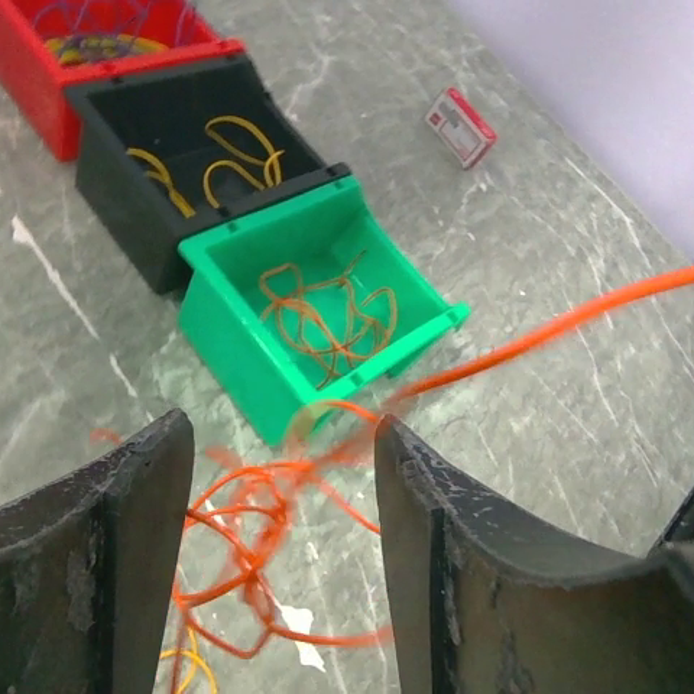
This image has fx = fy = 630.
Comparing the adjoining green bin located at [315, 232] and the adjoining red bin located at [18, 44], the object at the greater distance from the gripper's fingertips is the adjoining red bin.
The adjoining red bin located at [18, 44], compared to the black bin located at [145, 112], appears on the left side in the image.
Toward the black bin located at [145, 112], the adjoining green bin located at [315, 232] must move in the image in this vertical direction: up.
